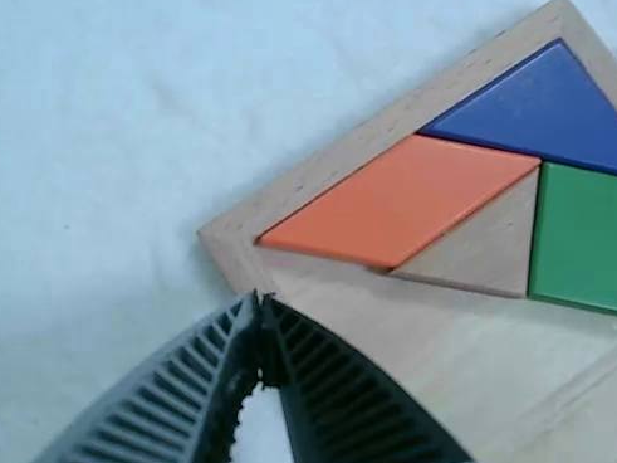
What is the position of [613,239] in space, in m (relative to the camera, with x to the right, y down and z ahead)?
(0.076, 0.002, 0.145)

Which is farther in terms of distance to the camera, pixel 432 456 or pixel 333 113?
pixel 333 113

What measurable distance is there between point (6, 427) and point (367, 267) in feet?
0.315

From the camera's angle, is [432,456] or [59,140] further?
[59,140]

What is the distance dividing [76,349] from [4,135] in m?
0.059

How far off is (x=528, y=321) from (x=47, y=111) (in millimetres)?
137

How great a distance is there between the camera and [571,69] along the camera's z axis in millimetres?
152

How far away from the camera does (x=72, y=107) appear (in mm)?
148

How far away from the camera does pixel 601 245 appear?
145mm

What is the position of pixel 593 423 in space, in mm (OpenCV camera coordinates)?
(72, 48, 148)

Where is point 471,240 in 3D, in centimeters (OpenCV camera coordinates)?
(4.1, 0.2, 14.3)

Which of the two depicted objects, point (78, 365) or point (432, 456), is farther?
point (78, 365)

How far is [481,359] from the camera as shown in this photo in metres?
0.147

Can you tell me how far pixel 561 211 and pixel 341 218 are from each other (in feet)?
0.182

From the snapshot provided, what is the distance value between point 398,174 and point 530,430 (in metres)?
0.072

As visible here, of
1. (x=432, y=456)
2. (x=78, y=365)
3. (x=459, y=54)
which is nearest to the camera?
(x=432, y=456)

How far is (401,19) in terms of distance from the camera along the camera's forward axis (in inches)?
6.30

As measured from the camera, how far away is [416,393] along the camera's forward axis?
145 mm

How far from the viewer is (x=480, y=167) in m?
0.145

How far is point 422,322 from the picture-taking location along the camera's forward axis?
0.147 m

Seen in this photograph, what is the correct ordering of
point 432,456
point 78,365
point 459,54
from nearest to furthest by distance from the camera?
point 432,456 → point 78,365 → point 459,54

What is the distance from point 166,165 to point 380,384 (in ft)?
0.272

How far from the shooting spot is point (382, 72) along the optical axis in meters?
0.157
